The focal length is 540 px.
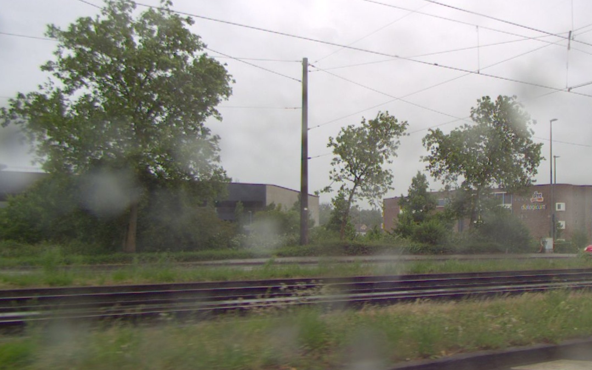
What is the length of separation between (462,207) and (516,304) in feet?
107

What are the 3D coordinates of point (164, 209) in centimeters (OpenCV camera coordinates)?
(-734, 139, 3223)

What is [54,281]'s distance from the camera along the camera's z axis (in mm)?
12312

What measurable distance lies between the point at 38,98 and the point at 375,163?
18.2 m

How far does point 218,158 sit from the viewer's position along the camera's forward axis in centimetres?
3007

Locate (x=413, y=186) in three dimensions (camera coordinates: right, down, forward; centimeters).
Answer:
(1080, 6, 4863)

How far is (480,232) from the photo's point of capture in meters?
39.9

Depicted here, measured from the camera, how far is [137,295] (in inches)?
460

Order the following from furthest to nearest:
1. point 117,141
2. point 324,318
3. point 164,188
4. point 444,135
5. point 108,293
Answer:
point 444,135 → point 164,188 → point 117,141 → point 108,293 → point 324,318

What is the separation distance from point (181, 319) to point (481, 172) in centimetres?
3274

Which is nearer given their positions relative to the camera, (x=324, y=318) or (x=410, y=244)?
(x=324, y=318)

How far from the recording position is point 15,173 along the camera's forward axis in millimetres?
86279

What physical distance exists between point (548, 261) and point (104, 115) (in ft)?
70.5

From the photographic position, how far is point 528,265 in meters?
17.1

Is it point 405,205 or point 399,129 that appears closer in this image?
point 399,129

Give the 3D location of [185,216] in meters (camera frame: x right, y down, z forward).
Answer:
(-6.77, 1.91, 35.10)

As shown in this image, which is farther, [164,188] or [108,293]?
[164,188]

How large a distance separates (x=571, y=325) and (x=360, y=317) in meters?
2.65

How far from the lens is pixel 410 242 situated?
35335mm

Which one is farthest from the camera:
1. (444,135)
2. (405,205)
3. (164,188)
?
(405,205)

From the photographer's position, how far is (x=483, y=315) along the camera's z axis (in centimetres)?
696

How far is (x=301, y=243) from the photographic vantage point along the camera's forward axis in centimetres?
3255

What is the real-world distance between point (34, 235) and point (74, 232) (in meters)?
2.19
